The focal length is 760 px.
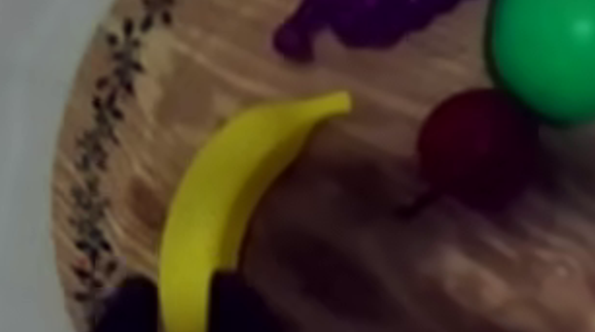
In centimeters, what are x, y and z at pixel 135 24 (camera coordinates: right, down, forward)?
(-7.8, -6.9, 35.5)

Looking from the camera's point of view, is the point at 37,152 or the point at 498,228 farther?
the point at 37,152

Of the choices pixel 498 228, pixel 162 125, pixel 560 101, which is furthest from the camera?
pixel 162 125

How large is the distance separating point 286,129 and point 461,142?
0.075 meters

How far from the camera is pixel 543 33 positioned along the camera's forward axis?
0.260 metres

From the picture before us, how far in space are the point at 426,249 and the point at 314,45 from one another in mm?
103

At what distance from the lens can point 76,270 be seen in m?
0.333

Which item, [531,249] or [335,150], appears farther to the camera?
[335,150]

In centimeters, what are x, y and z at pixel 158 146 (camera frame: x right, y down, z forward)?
(-6.3, -0.9, 34.1)

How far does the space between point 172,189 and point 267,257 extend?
5.3cm

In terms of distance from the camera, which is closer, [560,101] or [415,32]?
[560,101]

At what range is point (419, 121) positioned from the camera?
0.318 metres

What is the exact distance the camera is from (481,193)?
10.90 inches

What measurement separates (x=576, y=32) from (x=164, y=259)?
0.179 meters

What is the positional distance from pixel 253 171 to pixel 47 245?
0.388ft

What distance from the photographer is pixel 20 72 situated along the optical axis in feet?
1.228

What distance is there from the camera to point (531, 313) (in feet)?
0.951

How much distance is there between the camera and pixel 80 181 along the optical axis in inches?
13.49

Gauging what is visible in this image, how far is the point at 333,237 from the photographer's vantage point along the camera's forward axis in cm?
31.8

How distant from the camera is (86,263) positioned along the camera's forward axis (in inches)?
13.09

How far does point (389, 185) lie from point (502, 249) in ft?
0.180

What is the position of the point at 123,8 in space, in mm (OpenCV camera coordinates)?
(-84, -77, 358)

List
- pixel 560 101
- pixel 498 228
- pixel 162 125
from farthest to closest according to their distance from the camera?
pixel 162 125, pixel 498 228, pixel 560 101
